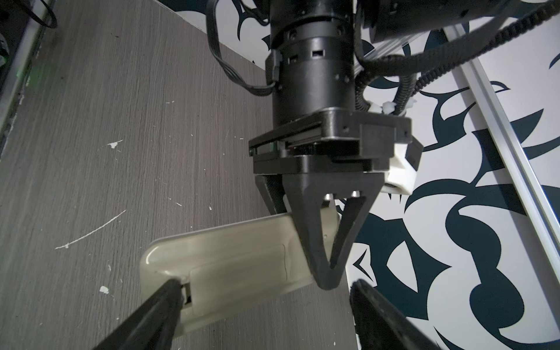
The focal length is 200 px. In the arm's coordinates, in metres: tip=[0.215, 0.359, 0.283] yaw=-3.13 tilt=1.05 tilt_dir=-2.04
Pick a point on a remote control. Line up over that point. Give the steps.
Remote control: at (230, 257)
Going straight down, the gripper lands at: (240, 286)
Error right in the picture ~ -0.008 m
Error up in the picture ~ 0.014 m
Picture right, in the arm's axes = (cos(yaw), sin(yaw)) = (cos(-3.13), sin(-3.13)) = (-1.000, -0.012)
Picture up, in the arm's axes = (-sin(yaw), cos(yaw)) = (0.012, -1.000)
Move = error right * picture right + error up * picture up = -0.008 * (-1.000, -0.012) + 0.014 * (0.012, -1.000) = (0.008, -0.014) m
New position = tip + move = (0.215, 0.359) + (0.008, -0.014) = (0.223, 0.345) m
Distance to move = sqrt(0.008**2 + (-0.014)**2) = 0.016 m
Lined up to begin with (within 0.02 m)? 0.016 < 0.02, so yes
